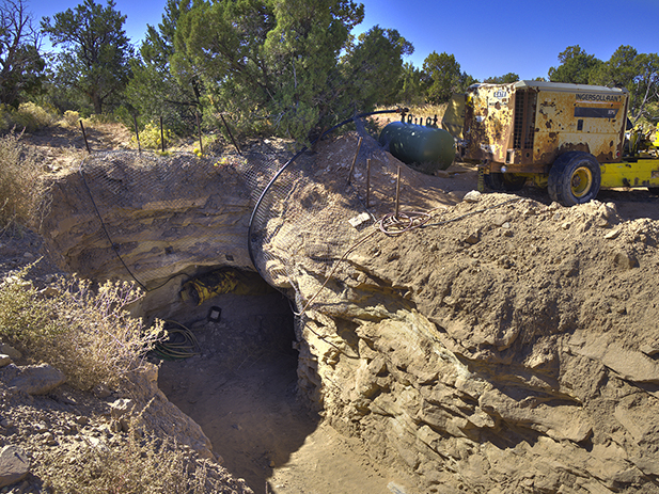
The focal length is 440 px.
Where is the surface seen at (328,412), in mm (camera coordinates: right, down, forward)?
(-13, 2640, 7002)

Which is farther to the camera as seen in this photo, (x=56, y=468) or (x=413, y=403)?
(x=413, y=403)

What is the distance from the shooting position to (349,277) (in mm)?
6394

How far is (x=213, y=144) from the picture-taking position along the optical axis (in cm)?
918

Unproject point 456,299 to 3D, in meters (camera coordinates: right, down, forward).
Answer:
(1.48, 0.61, 5.08)

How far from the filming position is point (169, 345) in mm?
8651

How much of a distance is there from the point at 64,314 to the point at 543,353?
470 centimetres

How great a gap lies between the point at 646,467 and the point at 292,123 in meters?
6.89

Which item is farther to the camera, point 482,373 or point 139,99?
point 139,99

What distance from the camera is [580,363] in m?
4.32

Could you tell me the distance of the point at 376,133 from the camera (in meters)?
10.8

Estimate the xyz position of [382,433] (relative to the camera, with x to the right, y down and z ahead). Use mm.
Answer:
(750, 2611, 6119)

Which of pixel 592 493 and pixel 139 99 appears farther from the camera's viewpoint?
pixel 139 99

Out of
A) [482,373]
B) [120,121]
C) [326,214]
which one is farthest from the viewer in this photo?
[120,121]

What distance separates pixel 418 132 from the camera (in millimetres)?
9478

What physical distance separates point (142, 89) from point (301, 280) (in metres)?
6.25

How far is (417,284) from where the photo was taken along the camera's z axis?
18.0 feet

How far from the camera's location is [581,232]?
4978mm

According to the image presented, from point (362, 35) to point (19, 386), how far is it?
838 centimetres

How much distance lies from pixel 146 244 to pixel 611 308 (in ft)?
23.7

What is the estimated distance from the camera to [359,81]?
28.9 feet

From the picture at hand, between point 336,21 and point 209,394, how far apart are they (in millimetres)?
7409

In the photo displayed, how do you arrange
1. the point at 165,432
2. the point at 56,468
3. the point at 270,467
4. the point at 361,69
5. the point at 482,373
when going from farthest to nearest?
the point at 361,69, the point at 270,467, the point at 482,373, the point at 165,432, the point at 56,468
